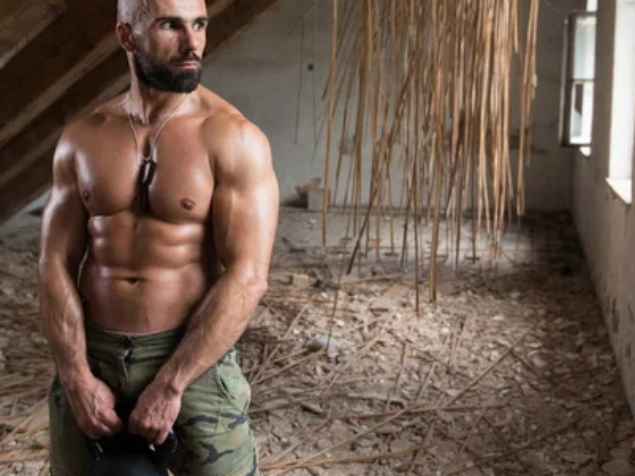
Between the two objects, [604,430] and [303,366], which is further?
[303,366]

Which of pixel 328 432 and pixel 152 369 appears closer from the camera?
pixel 152 369

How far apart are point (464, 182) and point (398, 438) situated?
1.33m

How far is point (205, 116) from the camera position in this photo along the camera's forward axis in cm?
159

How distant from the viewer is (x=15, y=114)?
3.99m

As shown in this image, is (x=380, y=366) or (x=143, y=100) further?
(x=380, y=366)

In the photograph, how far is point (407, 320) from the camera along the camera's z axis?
4375 millimetres

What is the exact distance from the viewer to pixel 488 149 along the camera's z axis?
7.28ft

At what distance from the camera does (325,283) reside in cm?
508

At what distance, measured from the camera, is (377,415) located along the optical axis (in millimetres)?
3208

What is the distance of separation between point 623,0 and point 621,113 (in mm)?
514

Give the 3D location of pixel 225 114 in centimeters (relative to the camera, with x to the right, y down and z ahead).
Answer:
(-17, -22, 160)

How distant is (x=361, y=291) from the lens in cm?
493

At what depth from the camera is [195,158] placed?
61.1 inches

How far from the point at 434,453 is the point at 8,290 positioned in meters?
2.78

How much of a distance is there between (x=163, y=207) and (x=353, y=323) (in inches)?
113

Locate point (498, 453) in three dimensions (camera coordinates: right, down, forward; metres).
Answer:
(0.57, 0.68, 2.88)

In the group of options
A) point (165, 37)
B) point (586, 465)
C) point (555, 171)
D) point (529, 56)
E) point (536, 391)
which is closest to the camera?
point (165, 37)

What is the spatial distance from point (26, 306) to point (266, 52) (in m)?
4.01

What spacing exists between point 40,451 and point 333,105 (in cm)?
162

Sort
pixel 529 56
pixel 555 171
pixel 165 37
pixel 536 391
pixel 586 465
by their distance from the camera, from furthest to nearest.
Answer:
pixel 555 171, pixel 536 391, pixel 586 465, pixel 529 56, pixel 165 37

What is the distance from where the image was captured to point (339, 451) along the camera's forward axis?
2937 millimetres

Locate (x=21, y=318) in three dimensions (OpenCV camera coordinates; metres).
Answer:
(-1.43, 0.39, 4.29)
